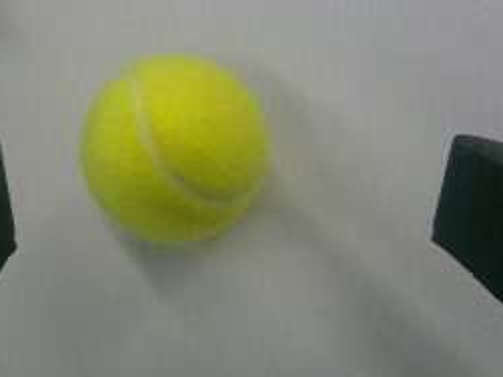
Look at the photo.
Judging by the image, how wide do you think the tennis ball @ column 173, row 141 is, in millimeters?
Something like 61 millimeters.
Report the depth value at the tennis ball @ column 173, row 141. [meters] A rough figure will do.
About 0.13 meters from the camera.
